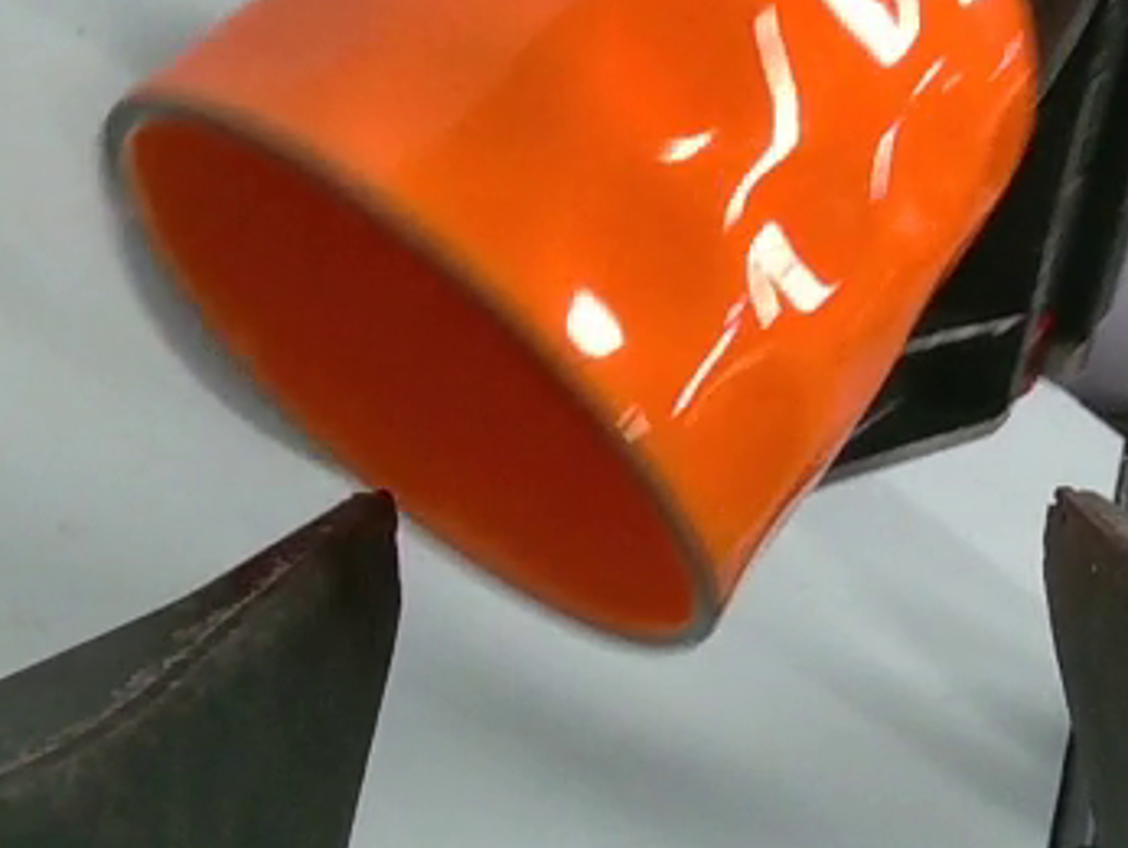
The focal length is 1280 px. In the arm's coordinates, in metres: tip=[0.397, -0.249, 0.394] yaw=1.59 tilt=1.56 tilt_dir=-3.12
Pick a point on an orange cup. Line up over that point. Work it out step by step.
Orange cup: at (575, 190)
Where the gripper would land: (719, 517)
Error right in the image ≈ -0.034 m
Error up in the image ≈ 0.006 m
Image right, in the arm's axes = (cos(yaw), sin(yaw)) = (cos(1.59), sin(1.59)) = (-0.019, 1.000)
Image up, in the arm's axes = (-sin(yaw), cos(yaw)) = (-1.000, -0.019)
Move = error right · image right + error up · image up = -0.034 · (-0.019, 1.000) + 0.006 · (-1.000, -0.019) = (-0.005, -0.034) m
Target = tip + move = (0.397, -0.249) + (-0.005, -0.034) = (0.392, -0.283) m
Length of the move = √((-0.005)² + (-0.034)²) = 0.034 m
Already lined up (within 0.02 m)? 0.034 ≥ 0.02, so no
